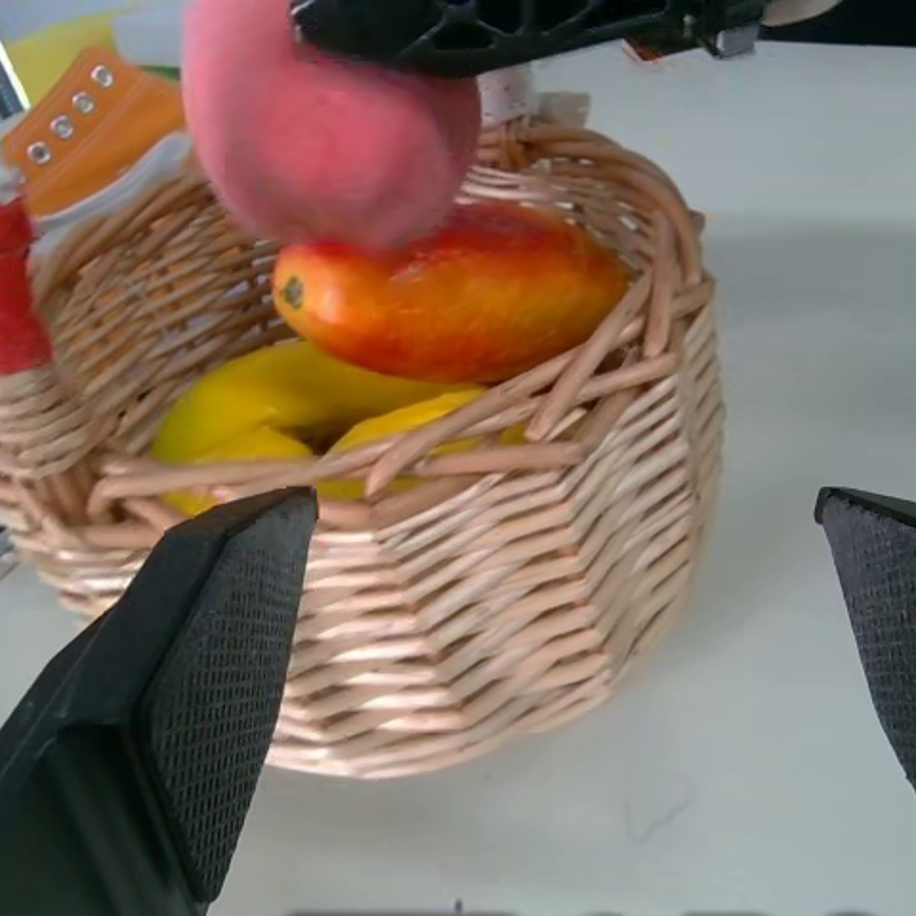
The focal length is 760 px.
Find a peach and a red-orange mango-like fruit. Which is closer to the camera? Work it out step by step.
Peach: pixel (331, 115), depth ≈ 14.5 cm
Red-orange mango-like fruit: pixel (453, 294), depth ≈ 19.2 cm
Depths: 14.5 < 19.2
Answer: peach
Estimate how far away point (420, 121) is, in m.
0.150
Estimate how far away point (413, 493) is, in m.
0.144
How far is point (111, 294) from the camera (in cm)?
25.0
